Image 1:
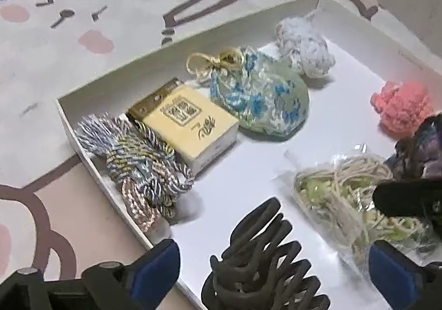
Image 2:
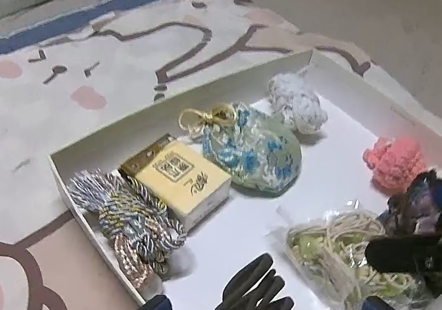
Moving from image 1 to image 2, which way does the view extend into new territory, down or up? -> up
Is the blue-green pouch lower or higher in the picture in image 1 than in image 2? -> higher
